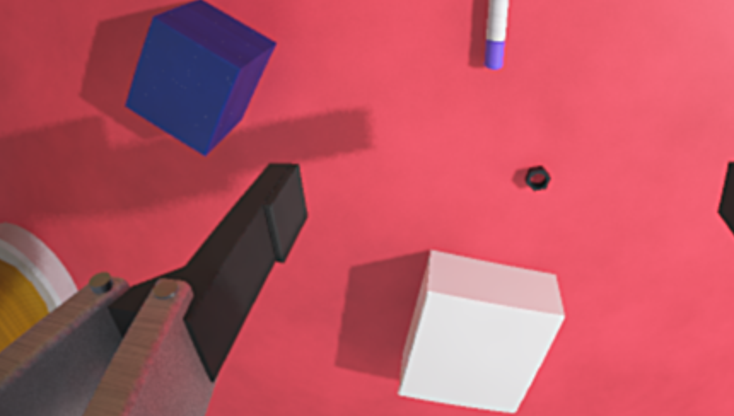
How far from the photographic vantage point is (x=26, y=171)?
0.272m

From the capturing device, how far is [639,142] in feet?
0.658

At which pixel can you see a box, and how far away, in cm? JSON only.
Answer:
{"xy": [478, 333], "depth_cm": 22.7}

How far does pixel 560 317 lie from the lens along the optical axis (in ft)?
0.709

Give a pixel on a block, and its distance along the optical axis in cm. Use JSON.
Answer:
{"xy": [198, 74], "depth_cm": 17.8}

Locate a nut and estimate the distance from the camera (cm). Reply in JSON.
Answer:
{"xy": [538, 184], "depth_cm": 21.7}

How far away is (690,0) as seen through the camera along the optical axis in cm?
16.6

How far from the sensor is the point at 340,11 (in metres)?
0.196

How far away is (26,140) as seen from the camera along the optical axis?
261 millimetres

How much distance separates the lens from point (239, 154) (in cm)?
23.7
